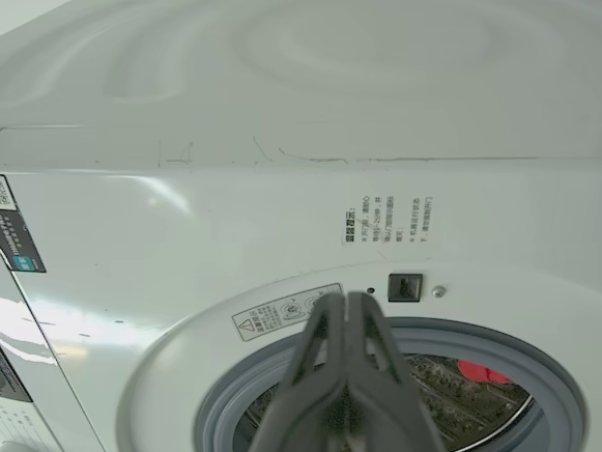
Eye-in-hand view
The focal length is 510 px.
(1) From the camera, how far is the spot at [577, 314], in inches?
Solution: approximately 13.0 inches
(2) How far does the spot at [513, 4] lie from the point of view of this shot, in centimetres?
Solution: approximately 59.8 centimetres
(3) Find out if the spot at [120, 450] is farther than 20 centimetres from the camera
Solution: yes
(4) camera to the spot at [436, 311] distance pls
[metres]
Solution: approximately 0.339 metres
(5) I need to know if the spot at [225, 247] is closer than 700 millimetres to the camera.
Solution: yes
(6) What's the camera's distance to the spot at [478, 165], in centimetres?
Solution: approximately 26.0 centimetres
